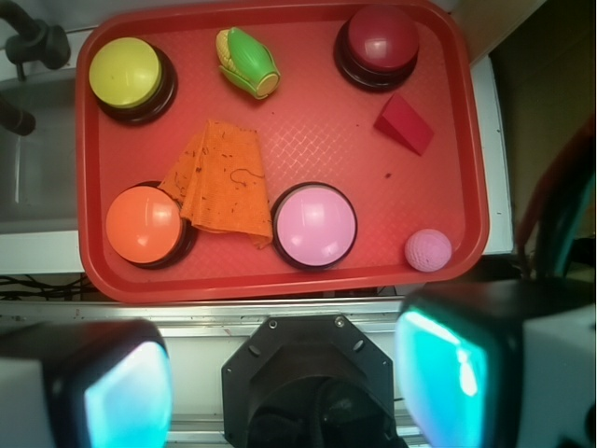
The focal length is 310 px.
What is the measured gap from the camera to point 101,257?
0.290 m

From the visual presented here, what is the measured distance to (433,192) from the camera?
30.5 cm

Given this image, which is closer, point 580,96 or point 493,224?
point 580,96

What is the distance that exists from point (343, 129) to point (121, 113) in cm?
21.5

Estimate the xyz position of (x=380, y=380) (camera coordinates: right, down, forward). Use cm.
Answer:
(8.2, 12.9, 25.6)

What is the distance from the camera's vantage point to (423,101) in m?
0.311

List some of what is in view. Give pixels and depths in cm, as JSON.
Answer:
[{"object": "red button", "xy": [380, 43], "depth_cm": 27.7}, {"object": "toy corn", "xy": [248, 63], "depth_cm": 26.8}, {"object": "pink button", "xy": [314, 225], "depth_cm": 26.8}, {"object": "red tray", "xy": [280, 281], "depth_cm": 28.9}, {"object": "yellow button", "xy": [129, 75], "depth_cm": 27.0}, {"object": "orange cloth", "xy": [222, 183], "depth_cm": 27.9}]

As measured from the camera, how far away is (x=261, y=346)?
25.8cm

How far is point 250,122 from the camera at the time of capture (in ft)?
0.992

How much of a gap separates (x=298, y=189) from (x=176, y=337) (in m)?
0.176

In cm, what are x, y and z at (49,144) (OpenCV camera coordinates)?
(-24.4, -8.8, 30.5)

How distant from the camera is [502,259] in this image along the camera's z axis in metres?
0.312

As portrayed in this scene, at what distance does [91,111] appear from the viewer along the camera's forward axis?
0.295 m

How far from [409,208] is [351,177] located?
66 millimetres

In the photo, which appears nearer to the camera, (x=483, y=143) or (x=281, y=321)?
(x=281, y=321)

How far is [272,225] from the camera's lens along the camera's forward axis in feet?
0.927

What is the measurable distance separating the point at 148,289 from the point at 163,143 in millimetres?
142

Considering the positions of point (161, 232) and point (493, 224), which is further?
point (493, 224)
